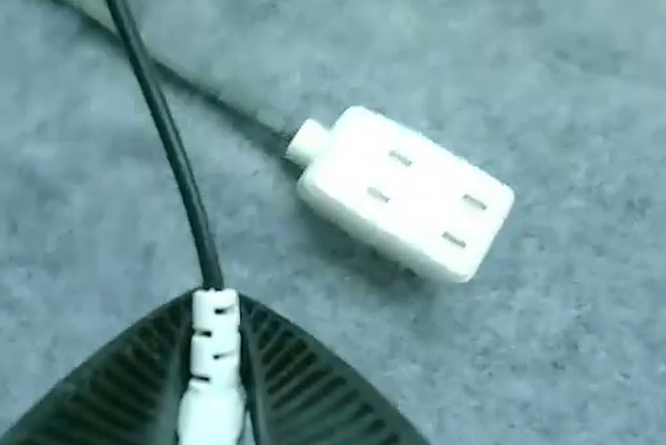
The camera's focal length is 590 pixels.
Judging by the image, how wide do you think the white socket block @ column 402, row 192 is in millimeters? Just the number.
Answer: 32
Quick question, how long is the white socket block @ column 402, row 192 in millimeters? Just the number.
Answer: 57
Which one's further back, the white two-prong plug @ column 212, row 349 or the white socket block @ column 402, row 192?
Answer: white socket block
